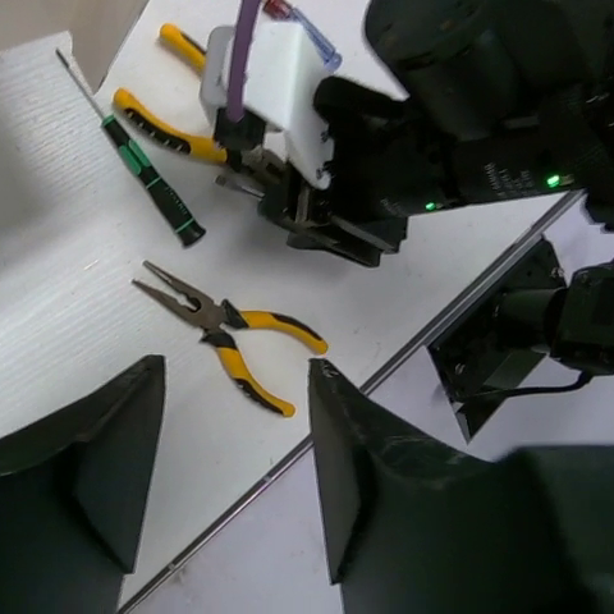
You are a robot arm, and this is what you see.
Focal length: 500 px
<question>From the tips of the fingers, how far is it to the yellow-handled pliers at (204, 314)?
Options: 10.1 cm | 4.8 cm | 44.3 cm | 21.2 cm</question>
<answer>21.2 cm</answer>
<question>depth from camera for the thin dark-green screwdriver at (166, 198)
Options: 19.9 cm | 34.0 cm | 98.8 cm | 57.9 cm</question>
<answer>34.0 cm</answer>
<question>How far do I shift left or right to line up with the thin dark-green screwdriver at (166, 198)?
Options: 5.4 cm right | 5.4 cm left</question>
<answer>5.4 cm left</answer>
